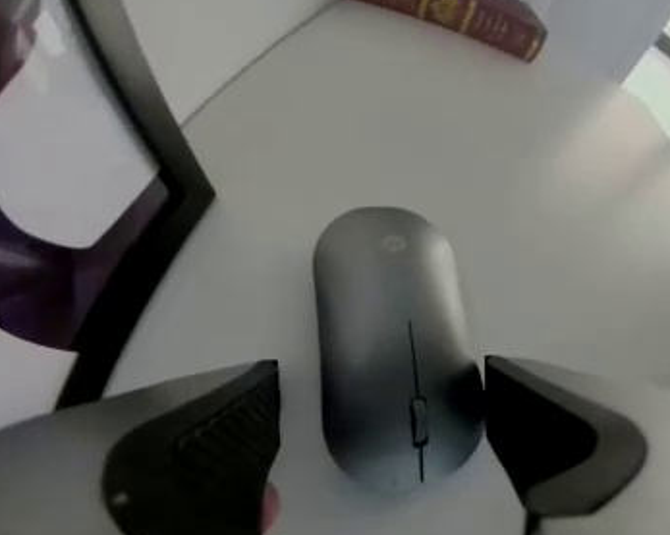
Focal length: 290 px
- Point to a white table, then give the depth in mm.
- (593, 192), 185 millimeters
